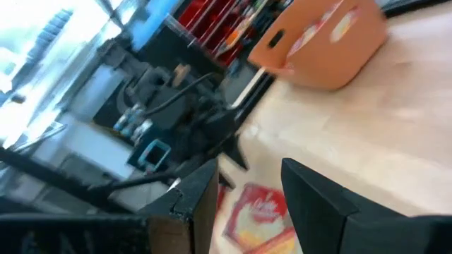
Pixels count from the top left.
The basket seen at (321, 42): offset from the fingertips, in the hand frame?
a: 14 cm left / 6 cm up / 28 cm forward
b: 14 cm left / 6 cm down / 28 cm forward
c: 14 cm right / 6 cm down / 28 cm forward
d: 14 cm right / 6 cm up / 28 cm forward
d
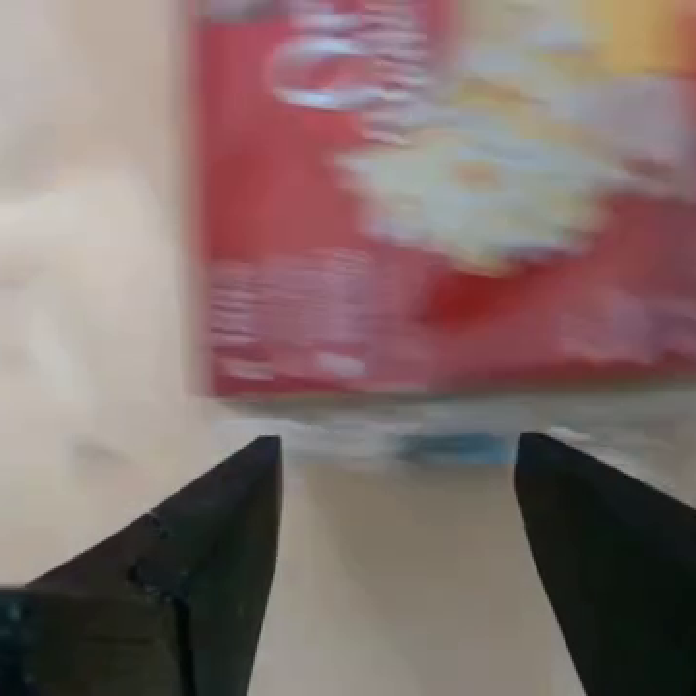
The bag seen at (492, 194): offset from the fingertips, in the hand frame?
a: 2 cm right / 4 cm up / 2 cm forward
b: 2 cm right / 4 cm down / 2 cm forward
a
